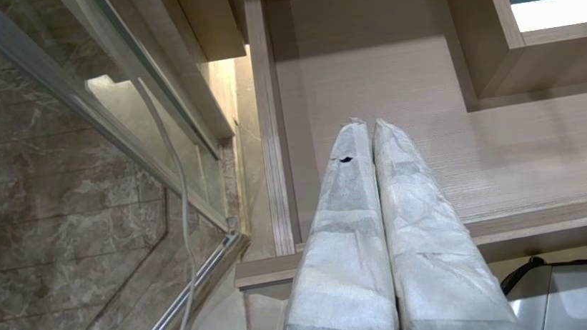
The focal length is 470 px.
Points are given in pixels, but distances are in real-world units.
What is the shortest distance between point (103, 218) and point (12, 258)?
15.8cm

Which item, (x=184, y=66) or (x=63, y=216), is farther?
(x=63, y=216)

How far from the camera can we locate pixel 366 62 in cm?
61.1

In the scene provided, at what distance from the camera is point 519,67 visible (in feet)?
1.686

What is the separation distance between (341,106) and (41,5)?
365 mm

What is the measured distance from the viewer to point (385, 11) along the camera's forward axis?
2.070 ft

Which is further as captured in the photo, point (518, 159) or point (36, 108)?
point (36, 108)

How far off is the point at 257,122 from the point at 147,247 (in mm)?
295

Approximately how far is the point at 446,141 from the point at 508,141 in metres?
0.079

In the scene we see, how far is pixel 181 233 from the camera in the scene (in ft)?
2.623

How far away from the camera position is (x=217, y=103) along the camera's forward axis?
0.722 meters

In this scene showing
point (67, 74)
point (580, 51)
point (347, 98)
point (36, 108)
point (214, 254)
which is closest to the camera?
point (67, 74)

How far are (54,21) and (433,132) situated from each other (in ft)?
1.396

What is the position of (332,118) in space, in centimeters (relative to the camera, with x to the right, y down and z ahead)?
(5.0, -6.0, 59.1)

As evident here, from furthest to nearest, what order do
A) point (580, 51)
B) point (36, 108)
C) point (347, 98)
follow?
point (36, 108) > point (347, 98) > point (580, 51)

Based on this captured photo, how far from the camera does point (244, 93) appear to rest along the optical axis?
90.1 centimetres

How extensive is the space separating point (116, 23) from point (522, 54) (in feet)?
1.398

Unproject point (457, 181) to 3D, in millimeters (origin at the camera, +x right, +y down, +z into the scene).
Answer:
(200, 20, 549)

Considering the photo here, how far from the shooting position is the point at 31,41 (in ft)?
0.979

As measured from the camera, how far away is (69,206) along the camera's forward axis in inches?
32.61

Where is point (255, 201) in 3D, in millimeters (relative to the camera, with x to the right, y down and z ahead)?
(-66, 64, 815)

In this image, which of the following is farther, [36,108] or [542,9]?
[36,108]

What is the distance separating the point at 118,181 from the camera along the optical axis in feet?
2.767
